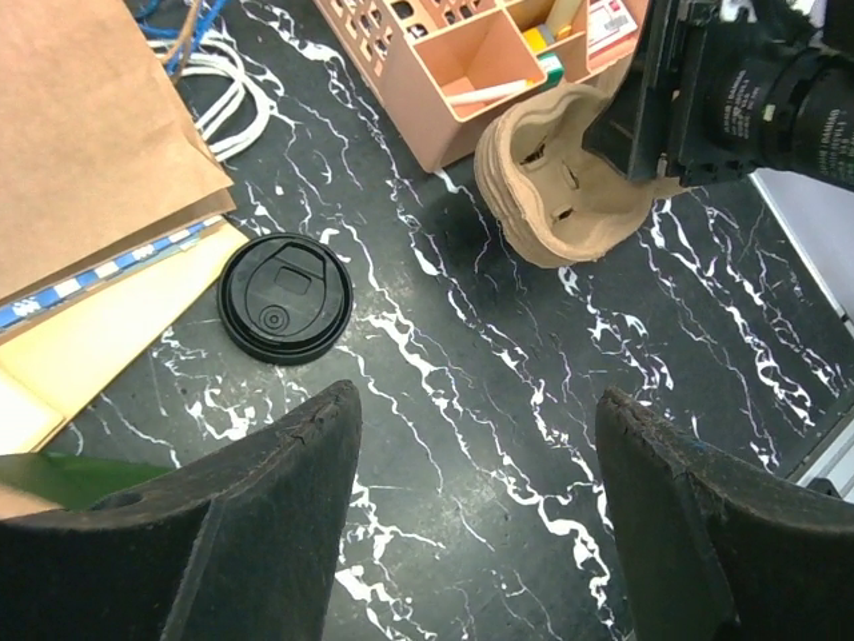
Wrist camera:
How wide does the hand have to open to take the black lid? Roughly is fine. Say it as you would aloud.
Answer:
nine centimetres
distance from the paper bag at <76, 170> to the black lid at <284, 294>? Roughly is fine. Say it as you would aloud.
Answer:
fourteen centimetres
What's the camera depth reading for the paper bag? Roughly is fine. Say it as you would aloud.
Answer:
thirty-four centimetres
